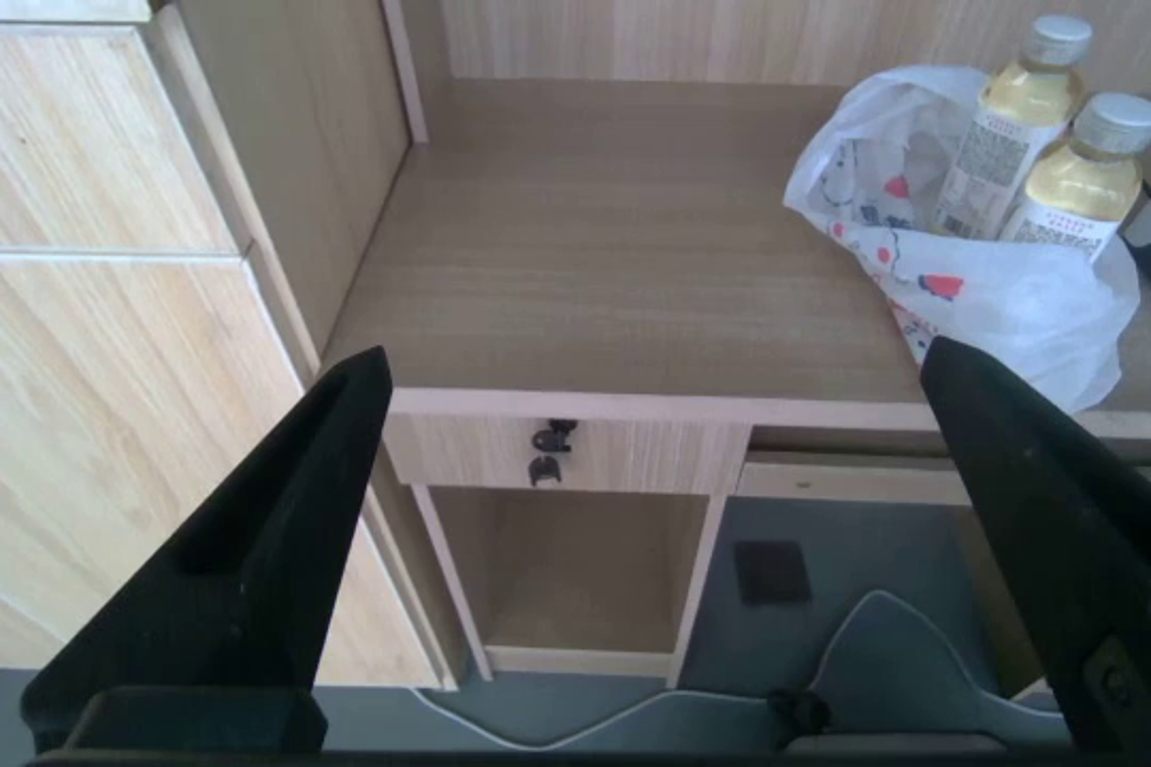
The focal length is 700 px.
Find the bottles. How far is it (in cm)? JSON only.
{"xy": [1088, 182], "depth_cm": 41.3}
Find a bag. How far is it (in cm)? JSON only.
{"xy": [975, 278], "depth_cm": 42.8}
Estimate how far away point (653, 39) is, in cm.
71.4
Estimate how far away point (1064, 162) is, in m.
0.420
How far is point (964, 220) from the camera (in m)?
0.550
